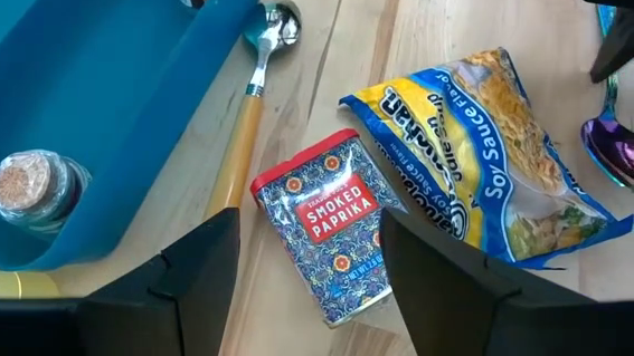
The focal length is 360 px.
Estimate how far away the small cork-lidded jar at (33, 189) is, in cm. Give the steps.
Physical span ≈ 3.8 cm
Edge pixels: (14, 223), (54, 152)
Span in the image = √((54 - 14)² + (223 - 152)²) = 81 px
Distance = focal length × physical span / span in the image = 360 × 3.8 / 81 = 16.9 cm
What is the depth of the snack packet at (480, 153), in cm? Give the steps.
Physical span ≈ 12.6 cm
Edge pixels: (419, 71), (555, 253)
Span in the image = √((555 - 419)² + (253 - 71)²) = 227 px
Distance = focal length × physical span / span in the image = 360 × 12.6 / 227 = 20.0 cm
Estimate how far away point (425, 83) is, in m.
0.214
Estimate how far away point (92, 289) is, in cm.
21.1
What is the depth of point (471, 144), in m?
0.202
